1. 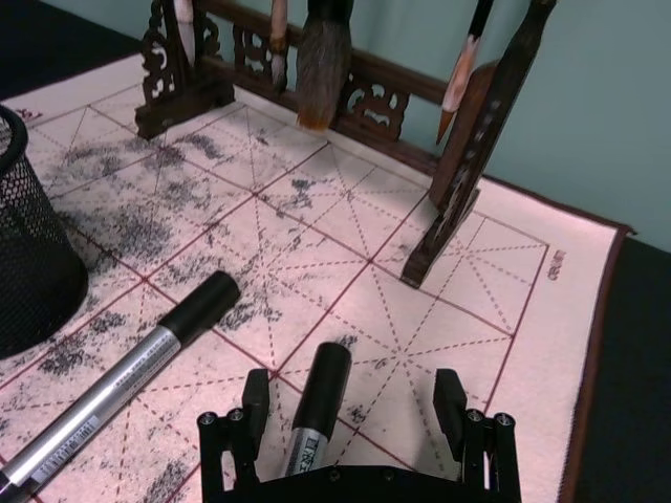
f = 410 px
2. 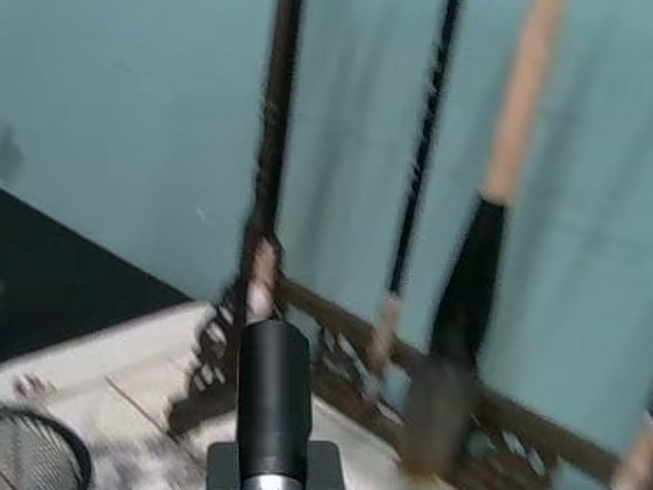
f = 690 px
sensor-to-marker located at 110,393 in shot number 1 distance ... 18 cm.
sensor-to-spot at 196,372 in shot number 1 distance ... 21 cm.
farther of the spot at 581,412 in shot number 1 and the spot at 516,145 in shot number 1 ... The spot at 516,145 in shot number 1.
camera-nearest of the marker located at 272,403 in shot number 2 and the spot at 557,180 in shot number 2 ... The marker located at 272,403 in shot number 2.
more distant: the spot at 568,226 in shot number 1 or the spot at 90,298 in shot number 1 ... The spot at 568,226 in shot number 1.
